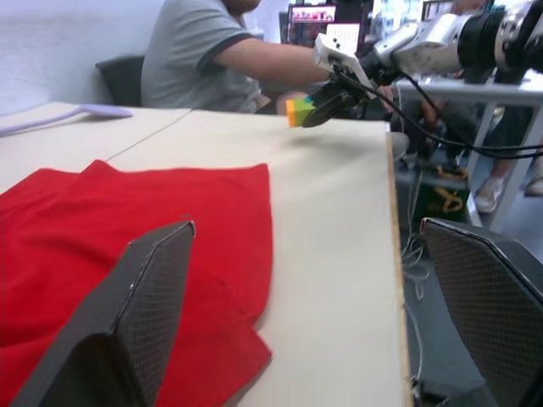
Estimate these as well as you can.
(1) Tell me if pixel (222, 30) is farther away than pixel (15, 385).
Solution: yes
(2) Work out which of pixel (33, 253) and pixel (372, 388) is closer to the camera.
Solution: Pixel (372, 388), it seems.
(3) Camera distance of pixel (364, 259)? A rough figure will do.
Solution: It's roughly 29 cm from the lens.
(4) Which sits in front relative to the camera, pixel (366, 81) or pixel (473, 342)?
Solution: I'd say pixel (473, 342).
